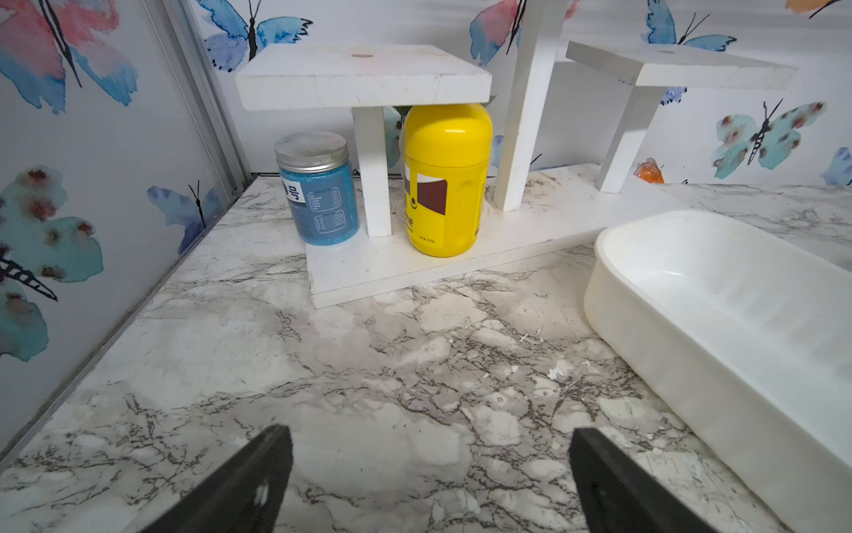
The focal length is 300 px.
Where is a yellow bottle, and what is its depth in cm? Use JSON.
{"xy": [447, 132], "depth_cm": 21.4}
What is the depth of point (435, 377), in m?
0.218
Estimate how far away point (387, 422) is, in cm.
19.5
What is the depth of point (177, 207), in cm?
37.0
